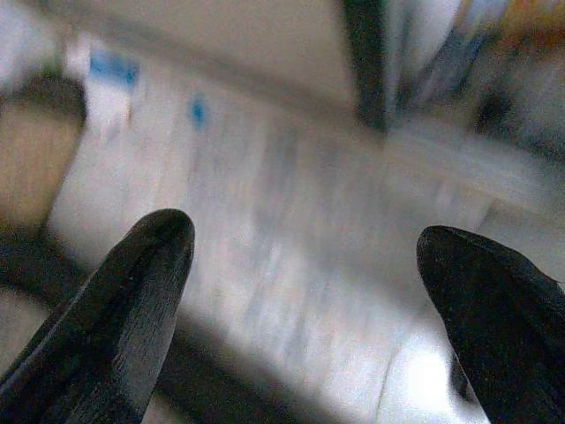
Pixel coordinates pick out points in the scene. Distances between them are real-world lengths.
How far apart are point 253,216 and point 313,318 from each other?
0.224 meters

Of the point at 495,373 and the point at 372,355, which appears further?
the point at 372,355

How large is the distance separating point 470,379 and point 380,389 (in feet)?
1.987

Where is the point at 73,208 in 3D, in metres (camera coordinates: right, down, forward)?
(-0.501, -0.009, 0.851)

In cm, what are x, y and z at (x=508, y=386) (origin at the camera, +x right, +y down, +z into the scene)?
(4.2, 3.3, 6.7)

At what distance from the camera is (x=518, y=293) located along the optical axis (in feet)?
0.209

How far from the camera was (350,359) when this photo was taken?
0.631 meters

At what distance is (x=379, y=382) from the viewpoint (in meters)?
0.612

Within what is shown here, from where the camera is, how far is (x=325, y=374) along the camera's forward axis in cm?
64.2

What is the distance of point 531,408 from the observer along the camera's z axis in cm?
6.4

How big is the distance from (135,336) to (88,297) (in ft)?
0.040

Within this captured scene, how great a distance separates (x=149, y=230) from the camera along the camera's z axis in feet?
0.261

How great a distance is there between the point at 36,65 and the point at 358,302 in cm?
90.7

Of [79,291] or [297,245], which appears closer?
[79,291]

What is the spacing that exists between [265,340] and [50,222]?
1.994 ft

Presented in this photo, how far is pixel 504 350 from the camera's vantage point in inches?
2.66

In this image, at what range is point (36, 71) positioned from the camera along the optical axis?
84.8 centimetres

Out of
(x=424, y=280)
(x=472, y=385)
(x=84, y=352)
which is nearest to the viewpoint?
(x=84, y=352)

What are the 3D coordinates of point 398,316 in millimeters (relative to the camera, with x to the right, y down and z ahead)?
(196, 177, 609)

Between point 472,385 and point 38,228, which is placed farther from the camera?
point 38,228

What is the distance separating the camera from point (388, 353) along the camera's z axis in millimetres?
610

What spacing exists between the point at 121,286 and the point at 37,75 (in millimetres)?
1017

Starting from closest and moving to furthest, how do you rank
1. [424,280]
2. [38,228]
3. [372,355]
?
[424,280] → [372,355] → [38,228]
